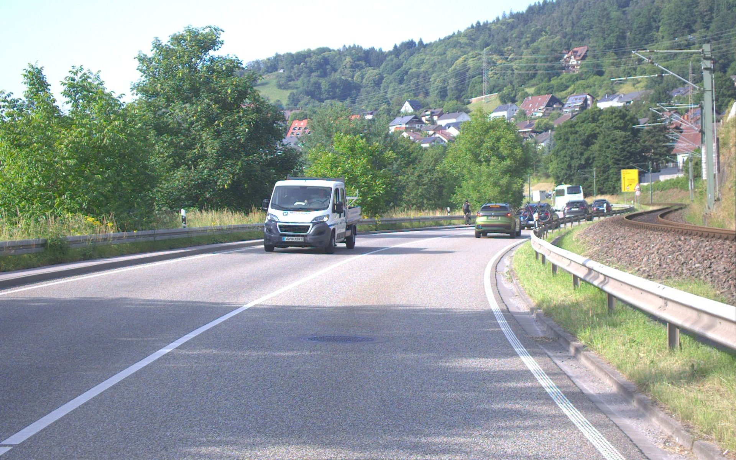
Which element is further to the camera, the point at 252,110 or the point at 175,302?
the point at 252,110

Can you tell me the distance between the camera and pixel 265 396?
10.4 meters

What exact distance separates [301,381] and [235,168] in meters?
42.8

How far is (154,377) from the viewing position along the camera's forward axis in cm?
1138

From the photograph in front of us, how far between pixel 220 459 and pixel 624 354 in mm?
5735

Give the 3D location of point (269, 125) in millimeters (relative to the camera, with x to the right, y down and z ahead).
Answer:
(-4153, -4306, 56918)

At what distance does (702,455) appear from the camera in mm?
8151

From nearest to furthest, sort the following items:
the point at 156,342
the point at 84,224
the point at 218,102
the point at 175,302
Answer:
the point at 156,342 → the point at 175,302 → the point at 84,224 → the point at 218,102

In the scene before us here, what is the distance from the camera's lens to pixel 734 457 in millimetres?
7824

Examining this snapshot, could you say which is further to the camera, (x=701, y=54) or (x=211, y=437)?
(x=701, y=54)

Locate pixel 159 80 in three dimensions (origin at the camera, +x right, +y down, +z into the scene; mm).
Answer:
(-9115, -6358, 58031)

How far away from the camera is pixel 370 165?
238 feet

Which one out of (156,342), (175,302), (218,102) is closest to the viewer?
(156,342)

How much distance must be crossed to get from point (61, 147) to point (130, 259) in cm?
774

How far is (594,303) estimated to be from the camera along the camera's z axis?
17.9 meters

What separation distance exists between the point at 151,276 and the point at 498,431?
57.5 feet

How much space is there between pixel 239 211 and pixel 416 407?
38.9 m

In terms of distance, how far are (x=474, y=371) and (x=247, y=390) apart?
2596 millimetres

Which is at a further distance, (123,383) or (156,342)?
(156,342)

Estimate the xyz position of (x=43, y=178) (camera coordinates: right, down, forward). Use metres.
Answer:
(-8.76, -1.28, 35.67)

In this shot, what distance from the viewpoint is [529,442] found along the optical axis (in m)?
8.67

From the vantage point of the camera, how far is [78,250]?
29.8 m

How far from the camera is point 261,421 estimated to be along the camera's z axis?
934 cm
